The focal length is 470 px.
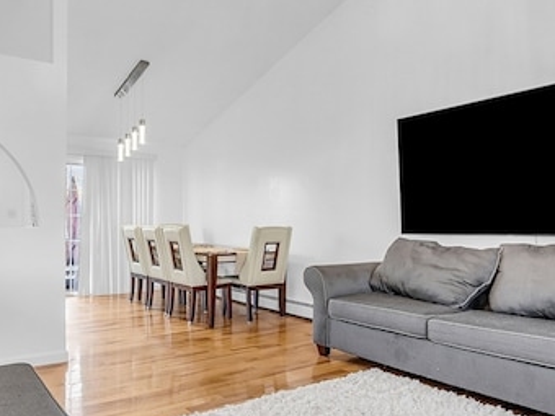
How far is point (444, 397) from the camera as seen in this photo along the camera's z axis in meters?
2.90

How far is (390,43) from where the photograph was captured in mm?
4762

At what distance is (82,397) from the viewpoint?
8.83ft

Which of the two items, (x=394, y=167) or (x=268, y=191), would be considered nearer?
(x=394, y=167)

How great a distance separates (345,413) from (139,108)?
4742 mm

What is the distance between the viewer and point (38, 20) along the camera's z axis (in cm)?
410

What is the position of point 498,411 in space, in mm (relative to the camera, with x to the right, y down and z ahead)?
(1170, 1113, 2740)

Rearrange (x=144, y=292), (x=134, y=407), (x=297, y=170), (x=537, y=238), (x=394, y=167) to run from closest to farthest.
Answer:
(x=134, y=407) → (x=537, y=238) → (x=394, y=167) → (x=297, y=170) → (x=144, y=292)

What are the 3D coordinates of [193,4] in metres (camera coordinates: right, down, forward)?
(-0.84, -1.98, 4.58)

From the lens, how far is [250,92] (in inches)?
248

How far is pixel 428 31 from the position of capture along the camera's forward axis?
449cm

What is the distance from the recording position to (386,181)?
15.5 feet

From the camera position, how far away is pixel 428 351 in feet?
10.3

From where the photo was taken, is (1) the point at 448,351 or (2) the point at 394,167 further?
(2) the point at 394,167

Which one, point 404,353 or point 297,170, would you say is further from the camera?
point 297,170

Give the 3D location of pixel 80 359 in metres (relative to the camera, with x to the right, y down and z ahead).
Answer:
(-1.54, 1.19, 3.45)

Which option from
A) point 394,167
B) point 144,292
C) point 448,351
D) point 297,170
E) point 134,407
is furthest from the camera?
point 144,292

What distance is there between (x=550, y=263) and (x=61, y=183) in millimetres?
3380

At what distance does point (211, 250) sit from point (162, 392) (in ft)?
8.41

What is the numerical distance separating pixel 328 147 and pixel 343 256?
1.19 m

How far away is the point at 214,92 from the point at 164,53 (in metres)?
1.21

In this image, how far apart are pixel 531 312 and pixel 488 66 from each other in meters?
2.01

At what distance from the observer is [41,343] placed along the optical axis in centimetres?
333
